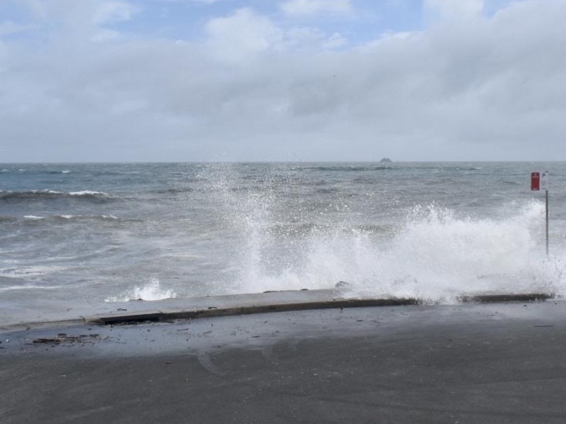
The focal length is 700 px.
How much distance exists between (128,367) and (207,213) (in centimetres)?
2591

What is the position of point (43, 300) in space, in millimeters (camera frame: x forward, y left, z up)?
(13450, 4517, -1676)

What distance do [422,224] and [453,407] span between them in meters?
10.8

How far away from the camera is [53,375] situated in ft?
24.9

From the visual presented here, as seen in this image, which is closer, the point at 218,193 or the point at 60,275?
the point at 60,275

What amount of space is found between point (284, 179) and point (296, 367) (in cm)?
6199

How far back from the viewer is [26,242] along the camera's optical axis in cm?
2407

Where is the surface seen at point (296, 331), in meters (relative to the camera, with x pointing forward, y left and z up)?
(9.47, -0.19, -1.62)

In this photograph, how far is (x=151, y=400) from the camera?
258 inches

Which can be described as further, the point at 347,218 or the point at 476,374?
the point at 347,218

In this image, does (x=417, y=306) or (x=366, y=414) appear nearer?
(x=366, y=414)

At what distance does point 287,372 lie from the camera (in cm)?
740

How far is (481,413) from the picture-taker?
5.91 metres

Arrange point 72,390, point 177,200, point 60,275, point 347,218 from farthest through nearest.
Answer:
point 177,200
point 347,218
point 60,275
point 72,390

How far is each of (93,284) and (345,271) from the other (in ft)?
18.4

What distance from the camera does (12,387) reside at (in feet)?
23.7

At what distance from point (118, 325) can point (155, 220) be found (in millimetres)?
22128

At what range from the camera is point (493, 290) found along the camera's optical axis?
12095 mm

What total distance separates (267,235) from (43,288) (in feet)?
35.4

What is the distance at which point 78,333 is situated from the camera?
31.9 feet

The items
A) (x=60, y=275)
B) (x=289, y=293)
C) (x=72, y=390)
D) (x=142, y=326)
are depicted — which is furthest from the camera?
(x=60, y=275)

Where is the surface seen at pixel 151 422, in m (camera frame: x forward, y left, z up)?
(5.95, 1.10, -1.77)

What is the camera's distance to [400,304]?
11.4 metres
